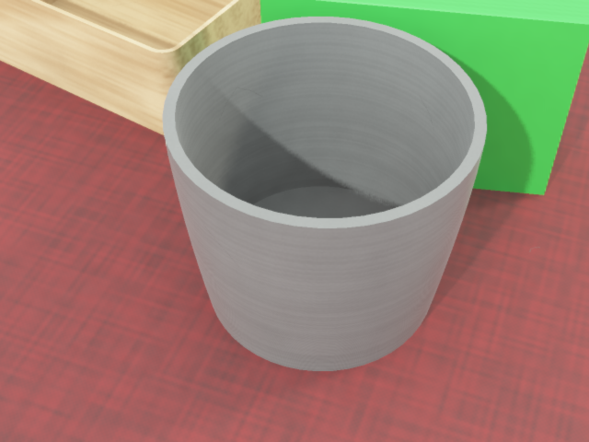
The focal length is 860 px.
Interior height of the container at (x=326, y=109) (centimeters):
7.8
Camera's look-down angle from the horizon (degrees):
47
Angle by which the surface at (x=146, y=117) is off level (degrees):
90
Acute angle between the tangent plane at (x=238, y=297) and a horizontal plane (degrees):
84
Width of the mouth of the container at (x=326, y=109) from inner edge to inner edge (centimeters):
9.8
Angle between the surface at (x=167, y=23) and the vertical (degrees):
90
